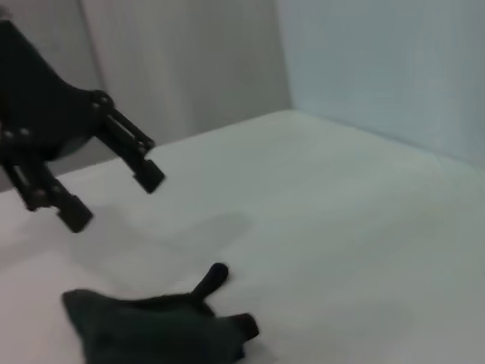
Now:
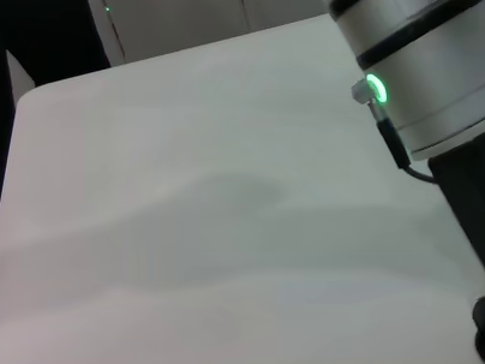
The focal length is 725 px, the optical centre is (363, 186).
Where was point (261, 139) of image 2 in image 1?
[27, 272]
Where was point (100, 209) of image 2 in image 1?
out of view
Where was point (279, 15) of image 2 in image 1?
hidden
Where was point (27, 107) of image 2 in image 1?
out of view
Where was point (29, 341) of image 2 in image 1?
out of view
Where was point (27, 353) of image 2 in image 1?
out of view
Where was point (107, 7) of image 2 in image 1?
out of view
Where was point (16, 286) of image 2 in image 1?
out of view
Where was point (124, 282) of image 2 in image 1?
out of view
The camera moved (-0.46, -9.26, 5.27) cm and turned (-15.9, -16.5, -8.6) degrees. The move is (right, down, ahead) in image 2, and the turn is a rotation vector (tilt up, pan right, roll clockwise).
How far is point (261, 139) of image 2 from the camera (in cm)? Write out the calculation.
Match in image 1: (27, 272)
Lens distortion: small
Without the rotation = (27, 272) rotated by (15.9, 16.5, 8.6) degrees = (260, 37)
Disparity in y = 37 − 139 = -102 px
Pixels from centre = 37 − 186 = -149 px
Depth = (focal length × move down − pixels from centre × move ahead) ÷ disparity = (725 × (-9.26) − (-149) × 5.27) ÷ (-102) = (-6713.5 − (-785.23)) ÷ (-102) = -5928.27 ÷ (-102) = 58.1 cm
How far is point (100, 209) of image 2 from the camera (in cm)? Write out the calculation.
Match in image 1: out of view, so can't triangulate
Depth by eye ≈ 52.3 cm
